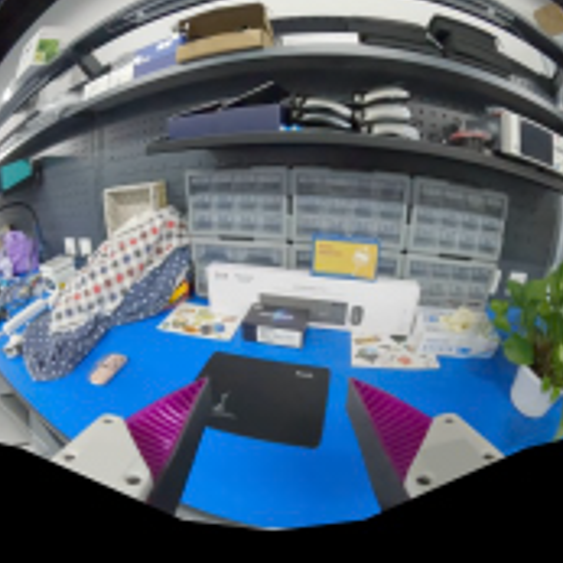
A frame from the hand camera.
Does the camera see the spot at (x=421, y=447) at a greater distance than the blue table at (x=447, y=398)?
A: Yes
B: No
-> B
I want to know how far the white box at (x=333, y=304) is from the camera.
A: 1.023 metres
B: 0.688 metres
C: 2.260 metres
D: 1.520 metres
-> B
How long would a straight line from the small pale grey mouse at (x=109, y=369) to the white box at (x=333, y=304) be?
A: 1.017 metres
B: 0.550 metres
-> B
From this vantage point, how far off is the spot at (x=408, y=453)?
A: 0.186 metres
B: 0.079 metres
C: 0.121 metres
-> B
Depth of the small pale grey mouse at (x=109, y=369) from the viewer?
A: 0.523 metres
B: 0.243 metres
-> A
